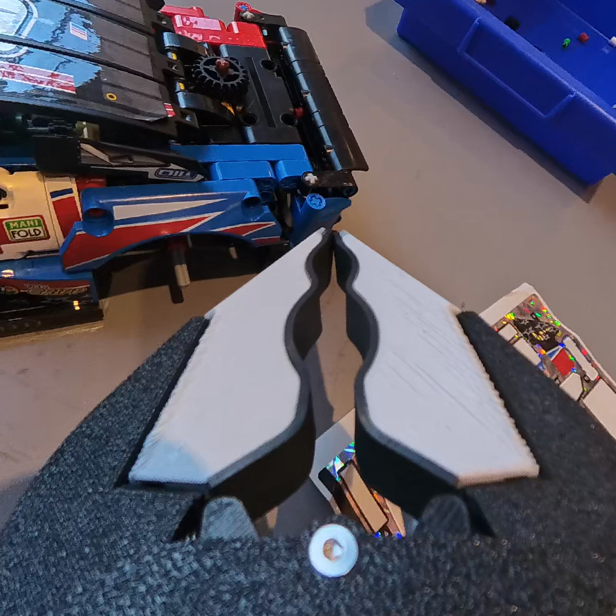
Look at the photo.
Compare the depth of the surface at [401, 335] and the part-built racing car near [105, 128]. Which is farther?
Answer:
The part-built racing car near [105, 128] is the more distant one.
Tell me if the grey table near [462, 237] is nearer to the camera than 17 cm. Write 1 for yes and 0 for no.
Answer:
0
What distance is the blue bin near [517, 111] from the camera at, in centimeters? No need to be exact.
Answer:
I'd estimate 28 cm.
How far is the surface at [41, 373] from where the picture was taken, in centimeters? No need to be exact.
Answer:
I'd say 15 cm.
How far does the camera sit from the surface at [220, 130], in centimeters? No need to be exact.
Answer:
16 cm, roughly.
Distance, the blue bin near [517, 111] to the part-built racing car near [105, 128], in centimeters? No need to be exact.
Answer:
Best guess: 27 cm.
